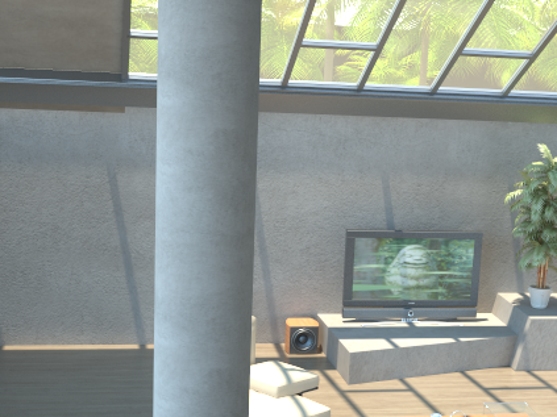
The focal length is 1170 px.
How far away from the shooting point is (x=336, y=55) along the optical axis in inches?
438

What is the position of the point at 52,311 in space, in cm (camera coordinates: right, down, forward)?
(-246, 113, 1301)

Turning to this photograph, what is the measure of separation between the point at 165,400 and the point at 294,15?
248 inches

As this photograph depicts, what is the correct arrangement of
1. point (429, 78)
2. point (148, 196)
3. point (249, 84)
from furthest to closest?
1. point (148, 196)
2. point (429, 78)
3. point (249, 84)

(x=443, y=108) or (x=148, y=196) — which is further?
(x=148, y=196)

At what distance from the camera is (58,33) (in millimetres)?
10713

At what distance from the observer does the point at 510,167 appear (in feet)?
44.1

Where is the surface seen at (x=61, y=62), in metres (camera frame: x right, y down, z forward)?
(-2.00, -1.35, 11.26)

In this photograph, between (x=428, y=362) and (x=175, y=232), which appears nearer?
(x=175, y=232)

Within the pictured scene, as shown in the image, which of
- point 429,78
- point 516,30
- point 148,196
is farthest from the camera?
point 148,196

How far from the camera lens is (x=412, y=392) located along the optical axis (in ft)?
38.6

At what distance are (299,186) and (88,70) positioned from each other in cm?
285

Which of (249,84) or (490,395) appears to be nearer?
(249,84)

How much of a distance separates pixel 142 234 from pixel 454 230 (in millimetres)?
3470

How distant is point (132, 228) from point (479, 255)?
12.8ft

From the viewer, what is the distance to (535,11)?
1033 centimetres

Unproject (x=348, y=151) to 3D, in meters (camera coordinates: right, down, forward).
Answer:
(0.79, -0.63, 13.16)

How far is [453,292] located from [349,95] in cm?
281

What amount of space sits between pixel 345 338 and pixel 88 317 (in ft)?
9.43

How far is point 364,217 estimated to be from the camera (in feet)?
43.7

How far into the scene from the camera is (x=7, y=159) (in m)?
12.7

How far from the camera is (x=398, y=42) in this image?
10.9 m

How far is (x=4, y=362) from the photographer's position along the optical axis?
488 inches
